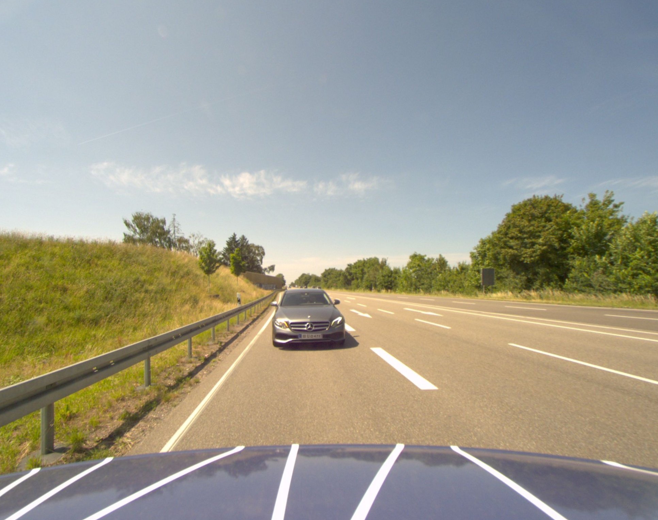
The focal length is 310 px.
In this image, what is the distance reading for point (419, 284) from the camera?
51584 millimetres

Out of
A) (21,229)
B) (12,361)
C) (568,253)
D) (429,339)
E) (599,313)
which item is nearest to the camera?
(429,339)

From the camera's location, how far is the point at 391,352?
24.9 feet

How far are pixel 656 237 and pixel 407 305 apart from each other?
1467 centimetres

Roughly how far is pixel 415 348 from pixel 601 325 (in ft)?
27.9

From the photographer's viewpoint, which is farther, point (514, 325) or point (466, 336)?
point (514, 325)

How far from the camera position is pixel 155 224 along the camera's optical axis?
6225 centimetres

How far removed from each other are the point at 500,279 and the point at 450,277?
12206 millimetres

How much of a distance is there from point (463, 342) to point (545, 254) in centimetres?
2336

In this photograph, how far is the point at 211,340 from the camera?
9229 mm

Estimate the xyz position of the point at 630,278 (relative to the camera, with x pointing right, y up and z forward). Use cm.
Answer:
(1853, -135, 2152)

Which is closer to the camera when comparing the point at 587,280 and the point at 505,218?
the point at 587,280

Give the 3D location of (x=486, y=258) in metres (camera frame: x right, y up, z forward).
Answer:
(17.41, -0.03, 37.45)

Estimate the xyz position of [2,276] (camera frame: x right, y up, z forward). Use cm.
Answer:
(-1772, -86, 1490)

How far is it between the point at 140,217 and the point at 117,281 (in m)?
50.7

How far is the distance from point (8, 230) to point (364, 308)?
24.0 metres

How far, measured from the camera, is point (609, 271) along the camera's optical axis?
2319 centimetres

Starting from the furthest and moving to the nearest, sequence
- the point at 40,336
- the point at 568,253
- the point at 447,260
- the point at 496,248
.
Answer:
1. the point at 447,260
2. the point at 496,248
3. the point at 568,253
4. the point at 40,336

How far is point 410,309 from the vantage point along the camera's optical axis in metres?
19.8

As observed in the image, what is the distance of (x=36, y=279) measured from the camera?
52.0 ft

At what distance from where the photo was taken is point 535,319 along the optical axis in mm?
14360

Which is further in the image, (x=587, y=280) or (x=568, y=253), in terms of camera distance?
(x=568, y=253)

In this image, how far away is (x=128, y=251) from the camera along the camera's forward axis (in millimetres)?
23606
